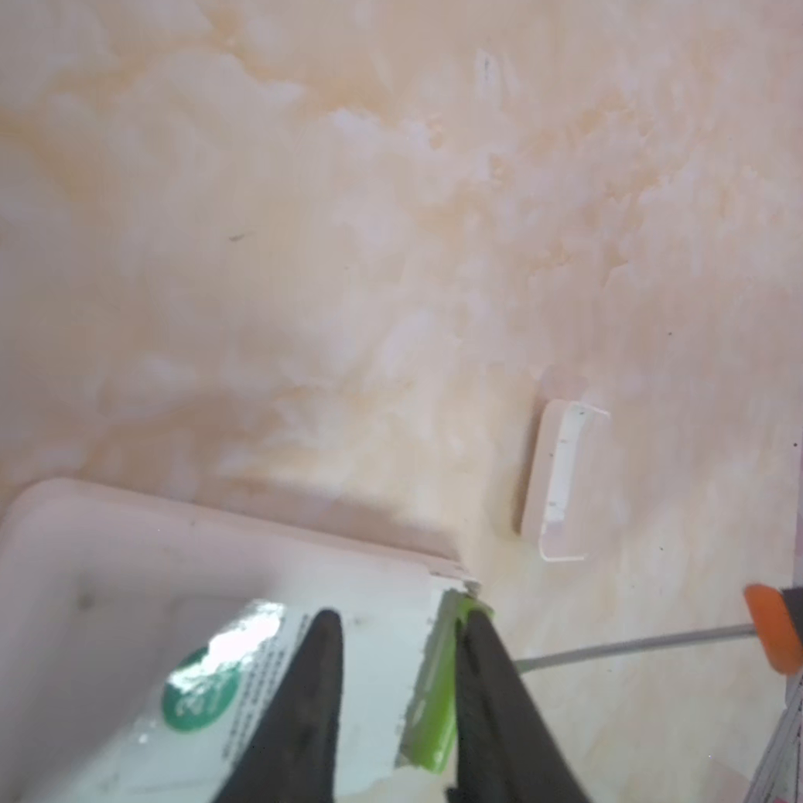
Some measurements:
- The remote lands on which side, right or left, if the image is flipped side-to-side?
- Left
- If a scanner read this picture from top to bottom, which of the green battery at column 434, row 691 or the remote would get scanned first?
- The remote
